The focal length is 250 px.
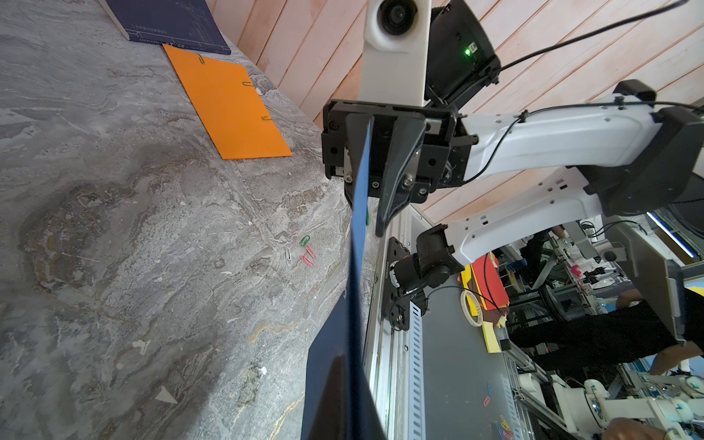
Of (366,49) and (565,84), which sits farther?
(565,84)

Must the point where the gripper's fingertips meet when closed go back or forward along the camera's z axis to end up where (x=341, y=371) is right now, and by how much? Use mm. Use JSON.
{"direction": "back", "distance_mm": 21}

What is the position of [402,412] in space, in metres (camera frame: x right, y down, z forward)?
(0.088, 0.275, 0.386)

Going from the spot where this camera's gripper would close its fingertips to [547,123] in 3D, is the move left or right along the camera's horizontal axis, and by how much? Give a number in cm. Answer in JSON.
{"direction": "right", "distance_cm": 22.3}

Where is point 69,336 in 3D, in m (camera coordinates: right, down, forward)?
(-0.228, 0.086, 0.203)

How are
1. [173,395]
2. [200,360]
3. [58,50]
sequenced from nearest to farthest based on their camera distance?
1. [173,395]
2. [200,360]
3. [58,50]

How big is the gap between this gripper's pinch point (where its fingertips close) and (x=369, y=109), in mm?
149

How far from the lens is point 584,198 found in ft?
1.074

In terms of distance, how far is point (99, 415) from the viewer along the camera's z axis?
194 mm

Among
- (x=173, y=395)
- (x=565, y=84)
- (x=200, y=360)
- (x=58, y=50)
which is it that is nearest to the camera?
(x=173, y=395)

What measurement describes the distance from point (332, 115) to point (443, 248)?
33.2 cm

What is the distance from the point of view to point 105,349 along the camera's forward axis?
0.696ft

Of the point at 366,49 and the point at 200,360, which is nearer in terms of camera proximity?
the point at 366,49

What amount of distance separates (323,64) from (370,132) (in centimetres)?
51.0

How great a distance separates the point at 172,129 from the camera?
1.151 feet

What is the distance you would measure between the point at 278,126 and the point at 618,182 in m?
0.540

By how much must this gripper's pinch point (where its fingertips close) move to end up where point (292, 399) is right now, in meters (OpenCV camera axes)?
(-0.063, 0.142, 0.196)

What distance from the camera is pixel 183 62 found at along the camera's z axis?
1.380 feet

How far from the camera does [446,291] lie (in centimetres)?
66.4

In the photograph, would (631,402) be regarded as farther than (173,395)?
Yes

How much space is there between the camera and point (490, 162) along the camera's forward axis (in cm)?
28.1

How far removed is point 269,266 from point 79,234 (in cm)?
19.3

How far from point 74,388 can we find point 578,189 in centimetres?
56.7

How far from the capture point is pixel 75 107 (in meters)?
0.283

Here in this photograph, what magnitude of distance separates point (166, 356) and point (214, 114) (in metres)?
0.345

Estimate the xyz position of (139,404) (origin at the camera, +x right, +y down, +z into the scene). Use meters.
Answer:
(-0.176, 0.144, 0.211)

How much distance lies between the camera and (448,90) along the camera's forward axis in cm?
22.6
